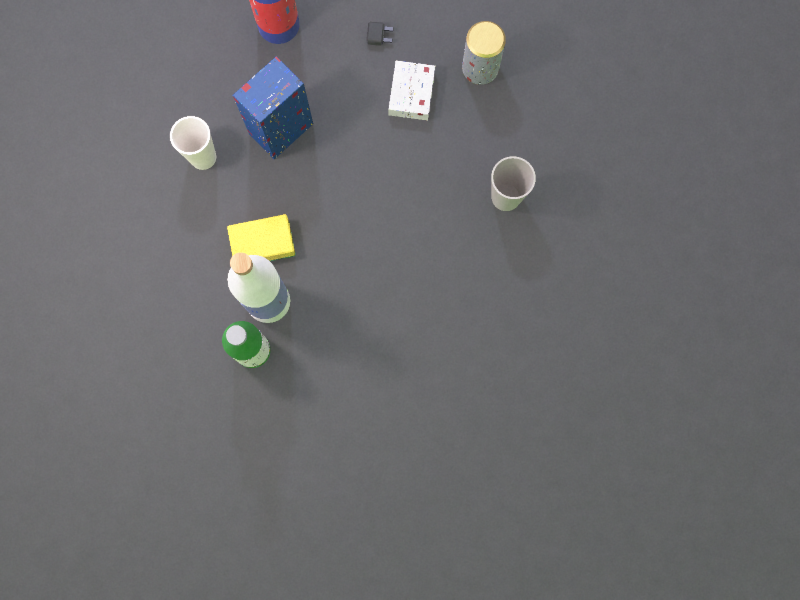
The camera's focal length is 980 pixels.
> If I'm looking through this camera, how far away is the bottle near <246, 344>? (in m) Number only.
1.52
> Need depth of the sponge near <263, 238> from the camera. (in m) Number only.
1.67
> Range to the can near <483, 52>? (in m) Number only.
1.64
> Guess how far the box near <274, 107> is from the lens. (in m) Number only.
1.56
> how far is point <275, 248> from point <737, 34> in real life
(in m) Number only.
0.92
